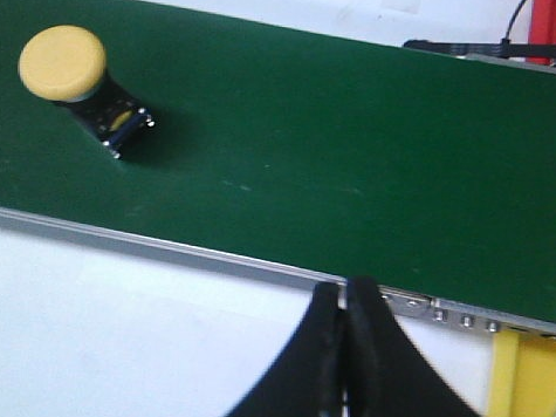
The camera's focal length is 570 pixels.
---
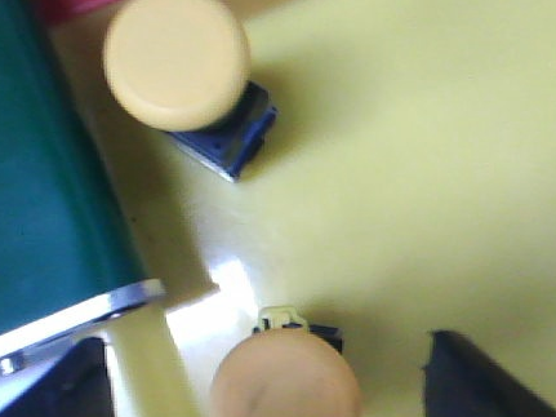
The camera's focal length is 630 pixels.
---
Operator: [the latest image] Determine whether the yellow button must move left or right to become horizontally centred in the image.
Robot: right
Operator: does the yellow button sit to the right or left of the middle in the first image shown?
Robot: left
